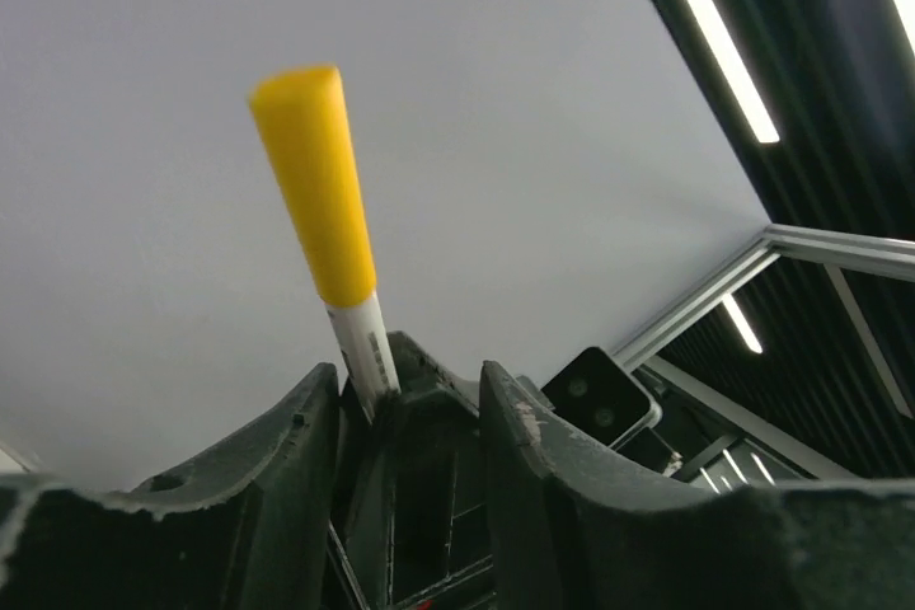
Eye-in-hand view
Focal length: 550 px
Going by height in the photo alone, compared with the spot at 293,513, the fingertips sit higher.
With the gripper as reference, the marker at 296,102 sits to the left.
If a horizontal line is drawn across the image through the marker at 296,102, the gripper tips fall below it.
